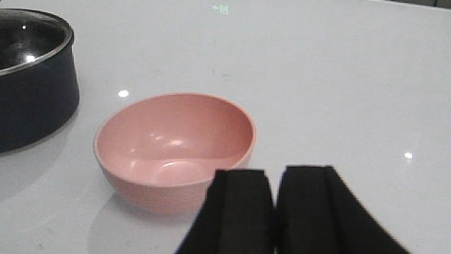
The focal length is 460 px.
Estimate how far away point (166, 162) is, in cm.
43.6
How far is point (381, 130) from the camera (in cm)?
51.3
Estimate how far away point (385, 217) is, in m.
0.401
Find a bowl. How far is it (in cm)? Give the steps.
Position in the image: (174, 149)
Endpoints: (118, 194), (226, 100)
Size in the image = √((226 - 118)² + (194 - 100)²) = 143 px
Real size ≈ 13.1 cm
Depth = focal length · real size / size in the image = 460 · 13.1 / 143 = 42.1 cm
